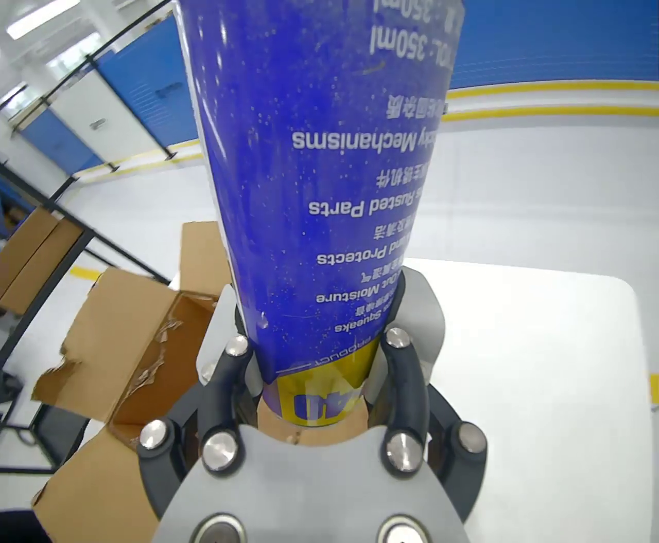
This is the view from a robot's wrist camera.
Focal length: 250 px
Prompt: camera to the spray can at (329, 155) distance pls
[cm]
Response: 5.3 centimeters

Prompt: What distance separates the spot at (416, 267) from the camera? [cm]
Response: 49.0 centimeters

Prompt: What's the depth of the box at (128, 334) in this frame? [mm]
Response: 380 millimeters

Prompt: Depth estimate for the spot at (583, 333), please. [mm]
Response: 347 millimeters

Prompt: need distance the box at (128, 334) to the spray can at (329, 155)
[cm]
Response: 46.7 centimeters

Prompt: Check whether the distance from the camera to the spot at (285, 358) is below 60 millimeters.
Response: no

